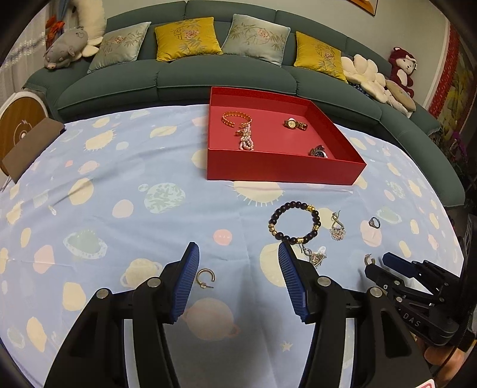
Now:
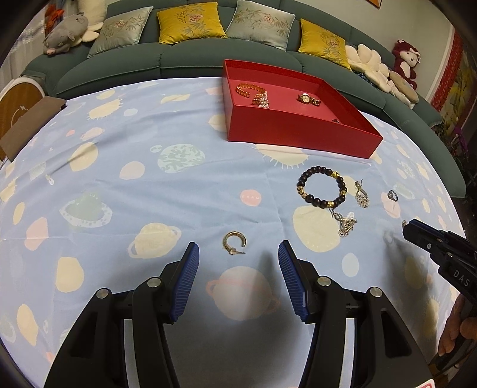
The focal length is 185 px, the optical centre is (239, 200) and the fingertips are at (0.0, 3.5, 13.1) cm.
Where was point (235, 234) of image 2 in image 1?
[206, 271]
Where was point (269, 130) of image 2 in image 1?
[246, 168]
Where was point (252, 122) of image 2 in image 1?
[229, 163]
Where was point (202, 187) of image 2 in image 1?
[181, 227]
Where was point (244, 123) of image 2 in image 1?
[221, 164]
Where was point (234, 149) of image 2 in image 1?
[212, 189]
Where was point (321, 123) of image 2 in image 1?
[299, 159]
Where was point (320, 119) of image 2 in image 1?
[296, 156]
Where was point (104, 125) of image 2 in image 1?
[99, 159]
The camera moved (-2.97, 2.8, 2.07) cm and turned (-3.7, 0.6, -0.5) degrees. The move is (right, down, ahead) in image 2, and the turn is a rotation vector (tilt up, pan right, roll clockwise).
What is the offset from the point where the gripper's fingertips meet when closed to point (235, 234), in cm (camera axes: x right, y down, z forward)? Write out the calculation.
In image 1: (206, 271)
Lens distortion: small
With the camera's turn undone = (206, 271) rotated by (3.7, -0.6, 0.5) degrees = (204, 257)
Shift in x = 204 - 235 = -31 px
Pixels from centre = 204 - 239 = -35 px
Depth = (focal length · move right - pixels from centre · move ahead) / shift = (185 · (-2.97) - (-35) · 2.07) / (-31) = (-549.45 - (-72.45)) / (-31) = -477 / (-31) = 15.4 cm
Right of the camera = (x - centre x) · depth / focal length = (235 - 239) · 15.4 / 185 = -0.3 cm
Down from the camera = (y - centre y) · depth / focal length = (234 - 200) · 15.4 / 185 = 2.8 cm
From the fingertips = (right, down, depth) - fingertips = (-0.3, 2.8, 15.4) - (0.0, 3.5, 13.1) = (-0.3, -0.7, 2.3) cm
Between the fingers? no
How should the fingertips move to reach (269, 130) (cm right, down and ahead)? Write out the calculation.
In image 1: (246, 168)
Lens distortion: too large to triangulate
Estimated depth ≈ 20.0 cm
Right of the camera ≈ 3.5 cm
Down from the camera ≈ -8.1 cm
From the fingertips = (right, down, depth) - fingertips = (3.5, -8.1, 20.0) - (0.0, 3.5, 13.1) = (3.5, -11.6, 6.9) cm
Between the fingers? no
